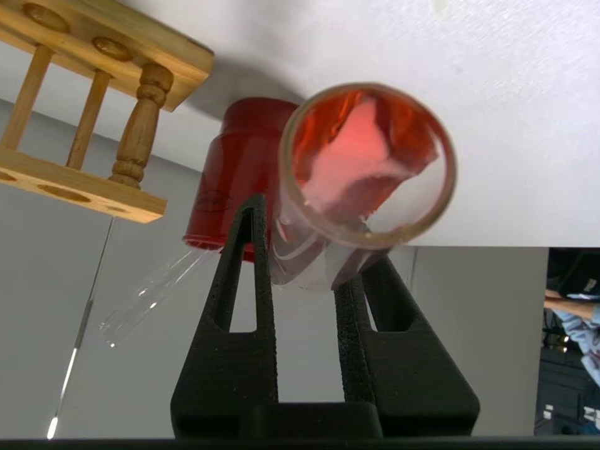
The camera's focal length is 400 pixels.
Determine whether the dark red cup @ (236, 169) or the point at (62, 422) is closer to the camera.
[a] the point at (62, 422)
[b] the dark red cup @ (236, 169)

b

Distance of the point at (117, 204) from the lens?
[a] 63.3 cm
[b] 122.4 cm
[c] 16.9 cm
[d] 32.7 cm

c

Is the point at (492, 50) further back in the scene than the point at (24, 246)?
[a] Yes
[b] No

b

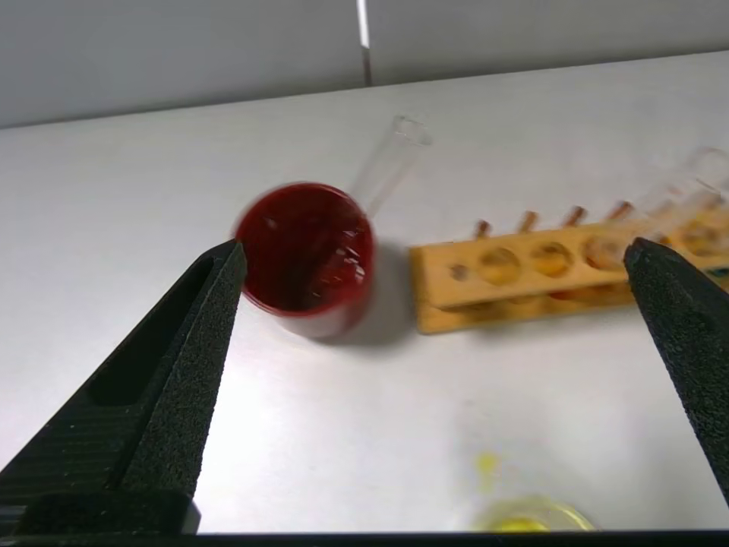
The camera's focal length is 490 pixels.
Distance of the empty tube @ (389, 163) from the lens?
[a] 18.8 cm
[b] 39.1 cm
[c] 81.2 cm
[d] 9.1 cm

b

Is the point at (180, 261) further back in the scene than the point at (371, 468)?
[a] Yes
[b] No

a

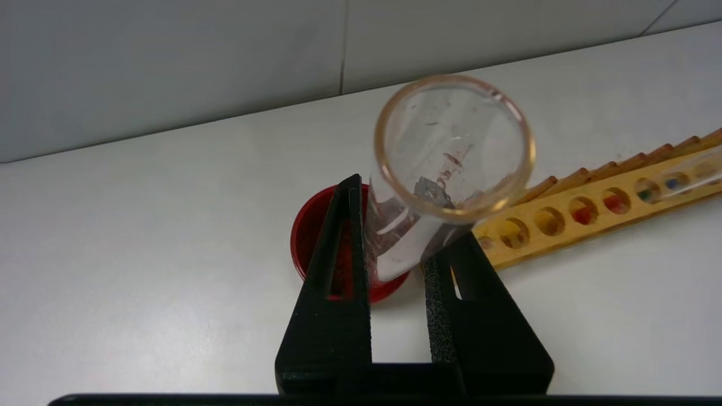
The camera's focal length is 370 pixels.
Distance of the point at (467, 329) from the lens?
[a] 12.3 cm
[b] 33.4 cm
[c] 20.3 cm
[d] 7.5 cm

d

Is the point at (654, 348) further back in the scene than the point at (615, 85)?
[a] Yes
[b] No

b

